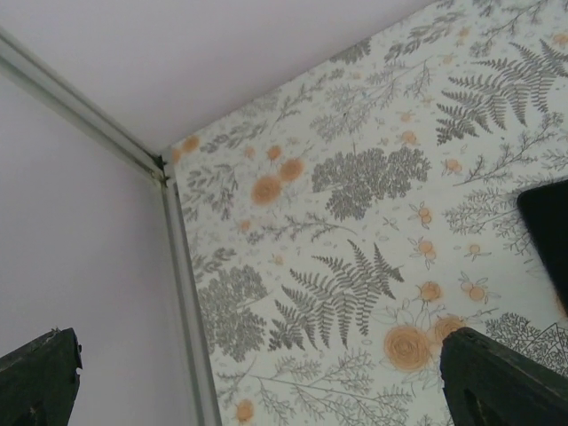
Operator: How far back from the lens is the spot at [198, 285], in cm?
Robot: around 46.5 cm
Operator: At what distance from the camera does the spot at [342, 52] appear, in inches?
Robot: around 20.9 in
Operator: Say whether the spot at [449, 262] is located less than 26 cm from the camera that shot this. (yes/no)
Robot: no
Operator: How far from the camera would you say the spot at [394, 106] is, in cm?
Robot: around 46.8 cm
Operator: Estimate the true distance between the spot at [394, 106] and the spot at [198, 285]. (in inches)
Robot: around 12.6 in
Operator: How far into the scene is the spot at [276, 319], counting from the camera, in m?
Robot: around 0.415 m
